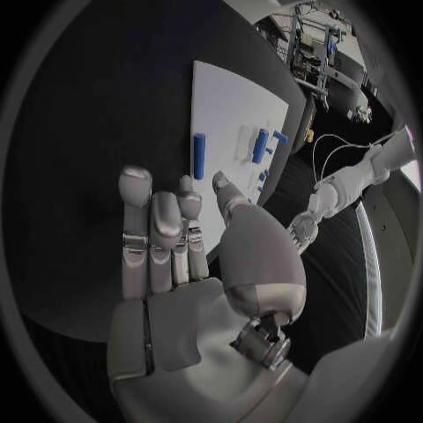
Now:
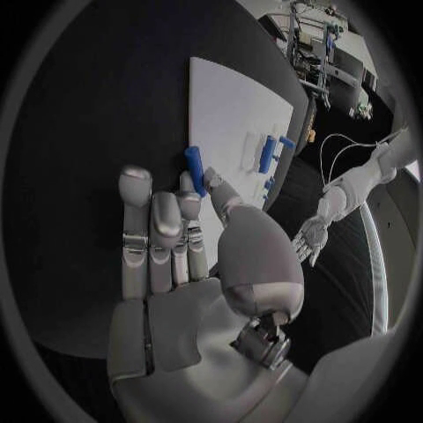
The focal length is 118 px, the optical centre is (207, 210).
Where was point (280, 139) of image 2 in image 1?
[274, 134]
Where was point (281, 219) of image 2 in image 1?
[276, 214]
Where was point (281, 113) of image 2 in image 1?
[276, 110]
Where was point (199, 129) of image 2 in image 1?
[201, 121]
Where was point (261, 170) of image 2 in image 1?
[254, 160]
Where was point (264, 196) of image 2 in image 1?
[260, 189]
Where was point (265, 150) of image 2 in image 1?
[258, 141]
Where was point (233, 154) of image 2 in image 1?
[230, 144]
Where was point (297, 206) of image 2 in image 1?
[292, 202]
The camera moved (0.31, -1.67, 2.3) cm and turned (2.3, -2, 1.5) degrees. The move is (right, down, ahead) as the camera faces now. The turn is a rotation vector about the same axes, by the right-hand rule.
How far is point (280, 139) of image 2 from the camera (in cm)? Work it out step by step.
In image 1: (274, 134)
Lens distortion: too large to triangulate
Depth by eye ≈ 25.9 cm
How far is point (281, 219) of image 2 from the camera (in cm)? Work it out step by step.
In image 1: (276, 214)
Lens distortion: too large to triangulate
Depth by eye ≈ 113.7 cm
